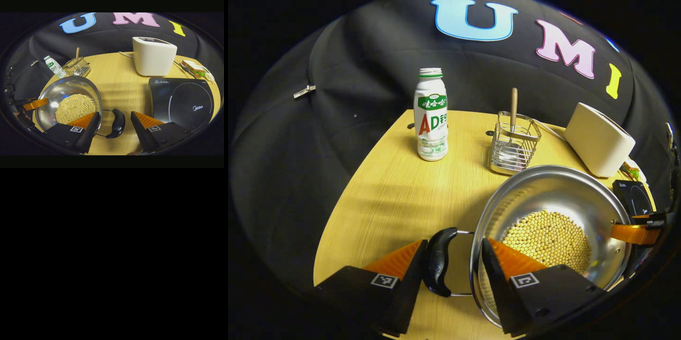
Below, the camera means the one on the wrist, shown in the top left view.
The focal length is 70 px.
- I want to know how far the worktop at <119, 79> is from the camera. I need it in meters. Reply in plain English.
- Measured from the camera, the worktop at <119, 79> is 0.265 m away.
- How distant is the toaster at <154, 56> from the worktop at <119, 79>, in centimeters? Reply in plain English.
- Measured point to point, the worktop at <119, 79> and the toaster at <154, 56> are 16.0 cm apart.
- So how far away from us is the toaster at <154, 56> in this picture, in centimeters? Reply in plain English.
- The distance between the lens and the toaster at <154, 56> is 16.0 cm.
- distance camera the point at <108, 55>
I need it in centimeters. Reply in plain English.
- Along the camera's viewing axis, the point at <108, 55> is 42.8 cm out.
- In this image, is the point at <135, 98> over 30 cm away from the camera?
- no
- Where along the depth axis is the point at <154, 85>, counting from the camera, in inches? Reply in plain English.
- The point at <154, 85> has a depth from the camera of 6.4 in.
